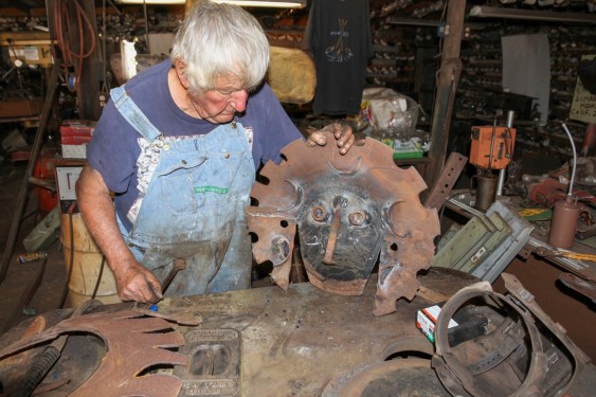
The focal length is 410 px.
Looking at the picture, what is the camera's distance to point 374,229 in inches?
60.4

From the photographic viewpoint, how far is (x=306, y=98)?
12.6 ft

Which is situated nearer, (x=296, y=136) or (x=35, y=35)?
(x=296, y=136)

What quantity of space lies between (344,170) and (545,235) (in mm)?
1825

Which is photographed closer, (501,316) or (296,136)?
(501,316)

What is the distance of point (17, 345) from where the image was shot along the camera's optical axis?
120 cm

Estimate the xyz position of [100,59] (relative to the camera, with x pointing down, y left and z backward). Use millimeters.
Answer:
(-1206, 1721, -3518)

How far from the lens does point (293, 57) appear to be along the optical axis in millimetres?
3619

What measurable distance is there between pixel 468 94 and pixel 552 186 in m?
6.17

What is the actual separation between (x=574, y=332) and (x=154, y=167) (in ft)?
8.55

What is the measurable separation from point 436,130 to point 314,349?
3065 millimetres

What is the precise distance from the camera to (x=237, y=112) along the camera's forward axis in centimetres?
175

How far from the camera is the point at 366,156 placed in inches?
59.3

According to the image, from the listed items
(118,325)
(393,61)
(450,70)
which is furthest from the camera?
(393,61)

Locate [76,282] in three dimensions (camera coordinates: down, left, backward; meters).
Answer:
(0.63, 1.67, -3.06)

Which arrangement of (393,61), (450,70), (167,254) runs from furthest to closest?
1. (393,61)
2. (450,70)
3. (167,254)

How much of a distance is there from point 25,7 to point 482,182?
32.0ft

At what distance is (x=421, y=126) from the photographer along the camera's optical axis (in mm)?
7026

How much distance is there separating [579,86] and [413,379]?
6.42 metres

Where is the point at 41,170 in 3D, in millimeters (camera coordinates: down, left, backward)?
(-305, 2831, -4476)

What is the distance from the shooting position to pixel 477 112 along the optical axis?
7.78 metres

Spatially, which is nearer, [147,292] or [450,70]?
[147,292]

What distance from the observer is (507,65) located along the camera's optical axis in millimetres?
7167
